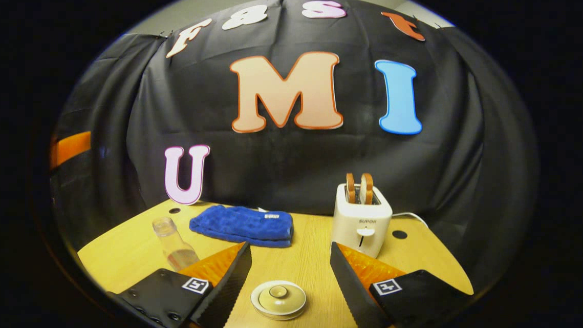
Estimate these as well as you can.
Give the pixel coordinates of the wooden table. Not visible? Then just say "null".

(305, 263)

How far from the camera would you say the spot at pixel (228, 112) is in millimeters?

About 562 mm

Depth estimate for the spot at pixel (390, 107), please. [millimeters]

About 453 mm

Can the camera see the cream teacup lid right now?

Yes

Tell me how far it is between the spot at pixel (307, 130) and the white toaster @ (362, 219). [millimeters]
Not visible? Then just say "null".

About 371 mm

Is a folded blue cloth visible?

Yes

